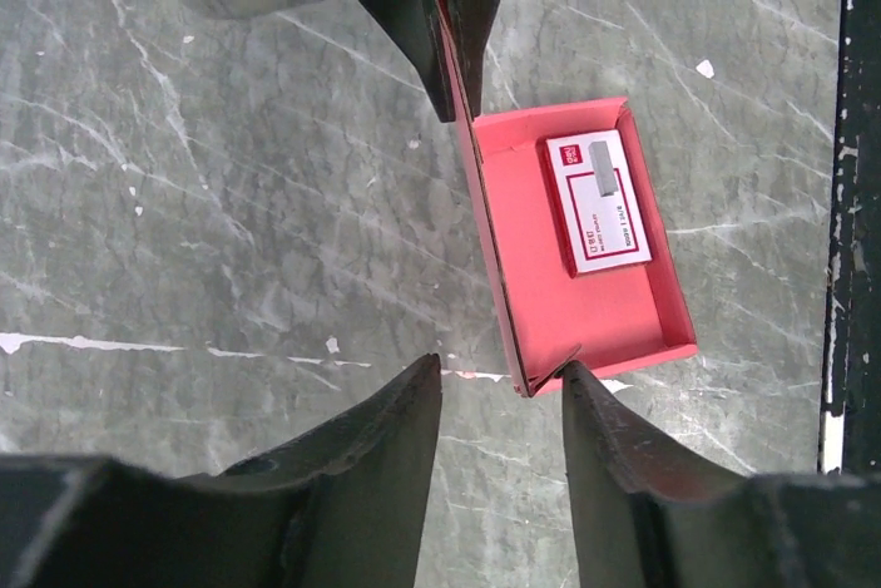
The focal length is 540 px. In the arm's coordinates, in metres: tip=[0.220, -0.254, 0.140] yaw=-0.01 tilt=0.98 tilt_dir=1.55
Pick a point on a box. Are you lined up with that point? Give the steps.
Box: at (603, 319)
Spot straight below the gripper: (507, 362)
Gap right in the image ≈ 0.048 m
Gap up in the image ≈ 0.021 m
Image right, in the arm's axes = (cos(yaw), sin(yaw)) = (cos(-0.01), sin(-0.01)) = (1.000, -0.010)
Image up, in the arm's axes = (-sin(yaw), cos(yaw)) = (0.010, 1.000)
Move = gap right * image right + gap up * image up = 0.048 * (1.000, -0.010) + 0.021 * (0.010, 1.000) = (0.048, 0.021) m
Goal = tip + move = (0.220, -0.254) + (0.048, 0.021) = (0.268, -0.233) m
Length of the move = sqrt(0.048^2 + 0.021^2) = 0.052 m
Lined up (within 0.02 m)? 0.052 >= 0.02, so no
